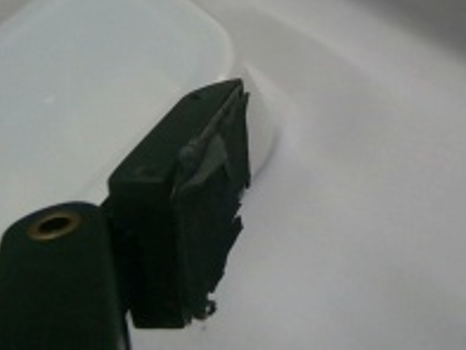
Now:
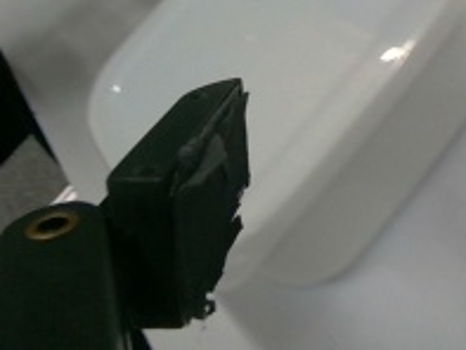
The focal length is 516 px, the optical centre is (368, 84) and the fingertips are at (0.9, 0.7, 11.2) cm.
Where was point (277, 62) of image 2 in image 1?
[84, 121]
